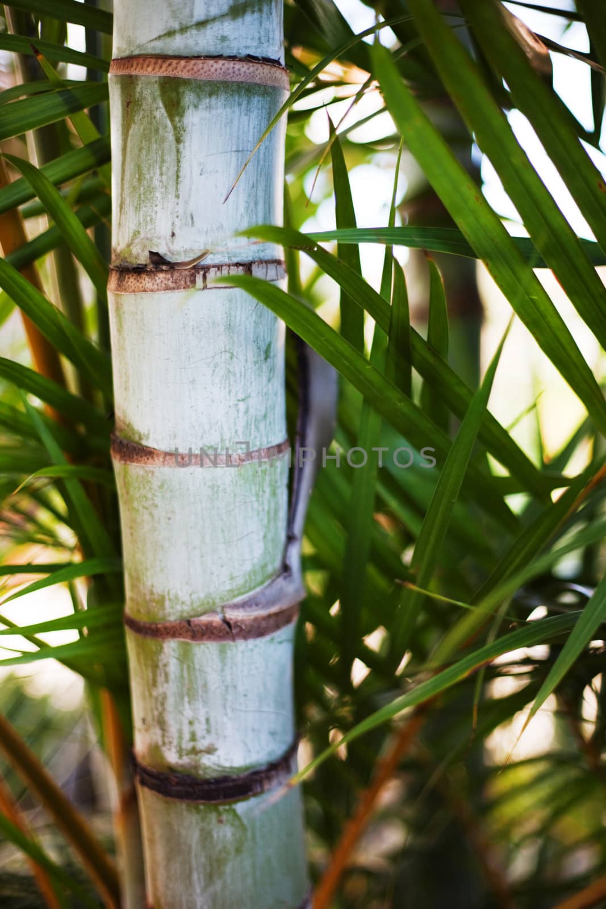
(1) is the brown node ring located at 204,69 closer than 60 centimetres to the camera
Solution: yep
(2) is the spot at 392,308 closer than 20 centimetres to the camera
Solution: nope
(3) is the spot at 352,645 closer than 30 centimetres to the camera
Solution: nope
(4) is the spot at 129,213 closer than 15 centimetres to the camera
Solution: nope
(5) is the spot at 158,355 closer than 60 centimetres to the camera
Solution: yep
